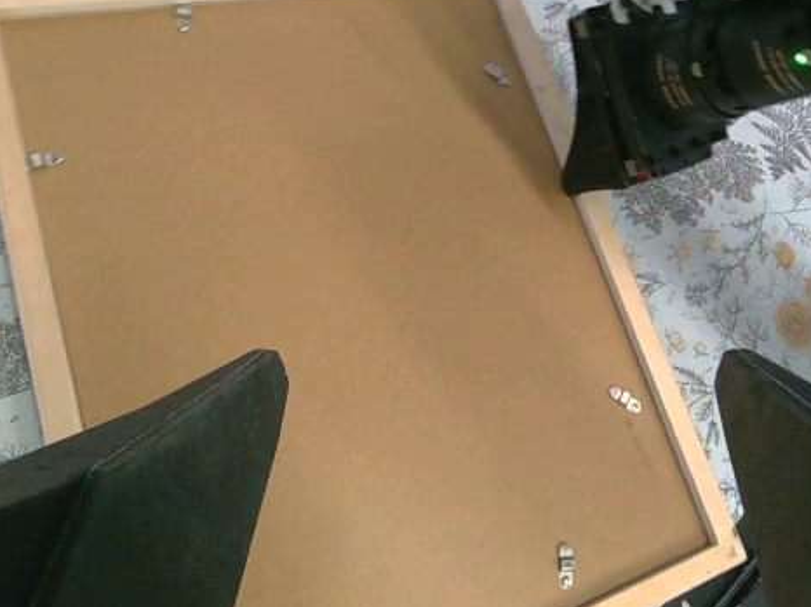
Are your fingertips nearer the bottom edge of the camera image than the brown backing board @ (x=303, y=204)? Yep
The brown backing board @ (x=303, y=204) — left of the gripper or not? Yep
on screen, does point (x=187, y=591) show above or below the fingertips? Below
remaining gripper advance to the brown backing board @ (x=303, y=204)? 0.231 metres
